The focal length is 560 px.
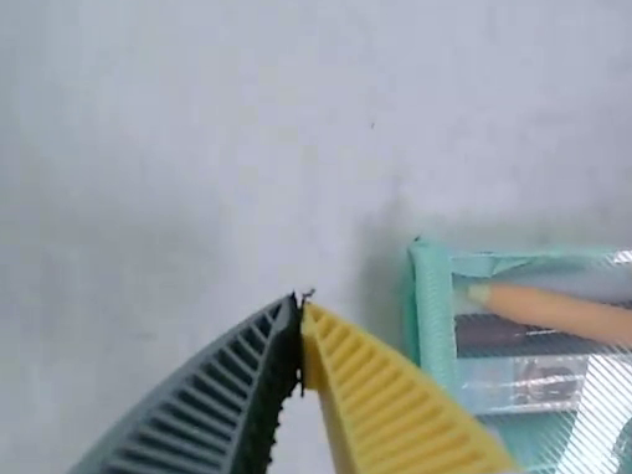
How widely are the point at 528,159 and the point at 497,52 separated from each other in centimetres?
4.6

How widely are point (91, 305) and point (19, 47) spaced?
0.102 metres

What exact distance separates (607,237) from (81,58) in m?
0.214

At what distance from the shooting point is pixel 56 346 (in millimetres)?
208

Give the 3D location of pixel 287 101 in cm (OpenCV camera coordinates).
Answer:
(-1.1, -5.4, 22.2)

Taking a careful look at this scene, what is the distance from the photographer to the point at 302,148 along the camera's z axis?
21.9 cm

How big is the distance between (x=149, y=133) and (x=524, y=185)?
147 millimetres

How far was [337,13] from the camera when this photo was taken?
226mm

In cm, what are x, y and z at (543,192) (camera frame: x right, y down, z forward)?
(8.9, -1.7, 21.7)

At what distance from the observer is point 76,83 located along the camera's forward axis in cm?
21.8

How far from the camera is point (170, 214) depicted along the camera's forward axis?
21.4cm

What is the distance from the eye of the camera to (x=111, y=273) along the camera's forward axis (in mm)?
212

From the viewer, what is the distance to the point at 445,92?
0.731ft

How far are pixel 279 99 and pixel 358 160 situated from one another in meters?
0.039

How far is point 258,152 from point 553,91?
121mm

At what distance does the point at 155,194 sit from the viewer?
215mm

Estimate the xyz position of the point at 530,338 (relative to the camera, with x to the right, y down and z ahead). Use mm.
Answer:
(80, 38, 207)

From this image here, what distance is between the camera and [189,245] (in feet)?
0.697
